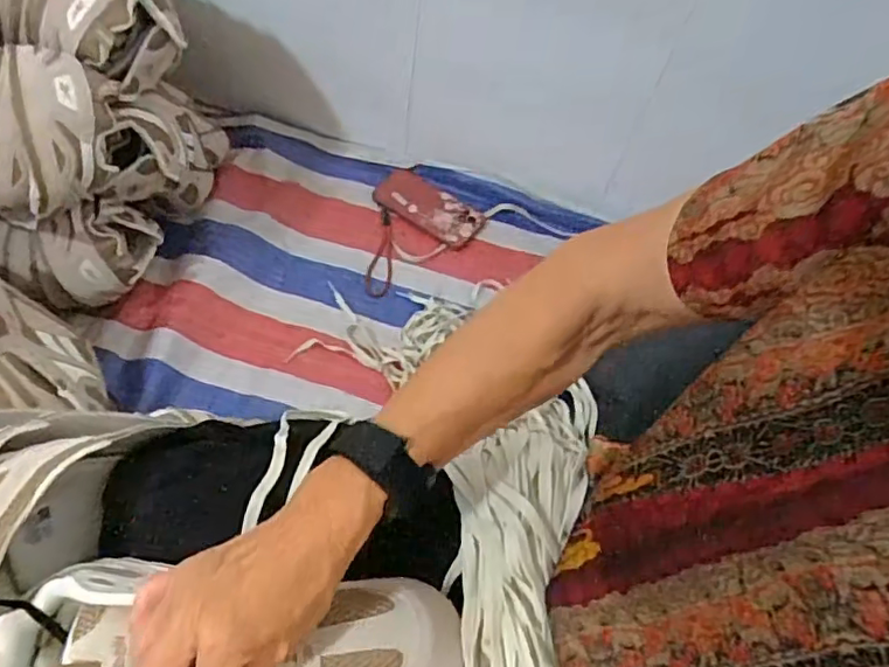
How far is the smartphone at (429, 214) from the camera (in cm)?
96.2
